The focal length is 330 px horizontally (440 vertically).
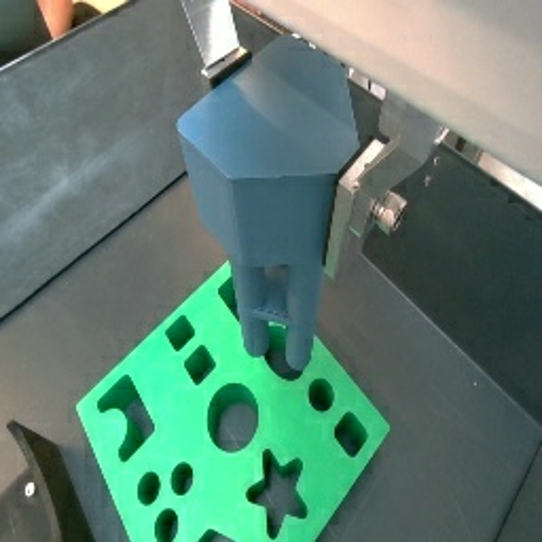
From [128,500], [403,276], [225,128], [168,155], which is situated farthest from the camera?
[168,155]

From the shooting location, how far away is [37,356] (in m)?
0.419

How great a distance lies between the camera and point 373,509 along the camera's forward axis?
33.0 centimetres

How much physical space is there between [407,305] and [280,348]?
0.172 m

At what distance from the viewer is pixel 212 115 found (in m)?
0.133

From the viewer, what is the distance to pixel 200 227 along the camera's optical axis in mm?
500

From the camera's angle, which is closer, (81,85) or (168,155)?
(81,85)

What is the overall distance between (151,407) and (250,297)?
0.673ft

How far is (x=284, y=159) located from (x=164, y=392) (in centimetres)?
27.8

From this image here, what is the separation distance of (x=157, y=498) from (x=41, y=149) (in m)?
0.380

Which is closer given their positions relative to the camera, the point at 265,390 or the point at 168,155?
the point at 265,390

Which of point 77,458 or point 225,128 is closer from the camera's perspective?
point 225,128

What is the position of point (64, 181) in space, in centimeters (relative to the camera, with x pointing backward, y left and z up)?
(-46.6, 28.5, 9.6)

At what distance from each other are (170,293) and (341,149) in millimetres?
372

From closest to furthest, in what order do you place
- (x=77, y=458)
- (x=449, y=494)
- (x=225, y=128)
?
(x=225, y=128) → (x=449, y=494) → (x=77, y=458)

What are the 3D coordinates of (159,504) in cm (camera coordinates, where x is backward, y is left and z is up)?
(-29.7, 9.5, -15.9)

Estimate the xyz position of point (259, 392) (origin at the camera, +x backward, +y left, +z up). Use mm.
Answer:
(-337, 6, -93)

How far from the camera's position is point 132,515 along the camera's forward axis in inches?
11.58

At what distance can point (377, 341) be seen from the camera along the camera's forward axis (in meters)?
0.407

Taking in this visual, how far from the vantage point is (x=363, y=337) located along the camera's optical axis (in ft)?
1.345

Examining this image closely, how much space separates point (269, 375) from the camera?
0.344m

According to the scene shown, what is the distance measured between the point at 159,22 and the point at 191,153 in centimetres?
46.8

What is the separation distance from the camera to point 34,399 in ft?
1.297
